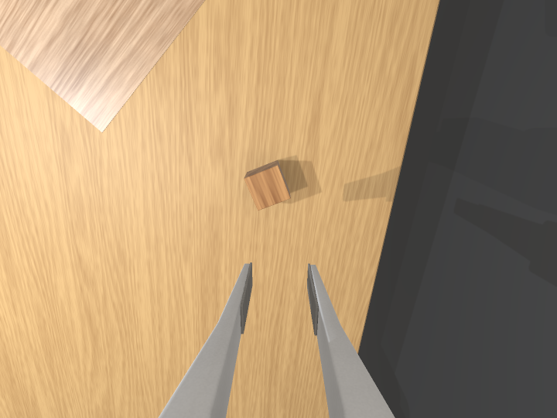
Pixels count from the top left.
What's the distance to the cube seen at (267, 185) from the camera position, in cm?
about 26 centimeters

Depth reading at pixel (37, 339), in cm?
about 35 centimeters

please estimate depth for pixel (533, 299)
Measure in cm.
about 27 centimeters

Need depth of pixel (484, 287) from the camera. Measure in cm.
about 33 centimeters

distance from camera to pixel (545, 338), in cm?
about 26 centimeters

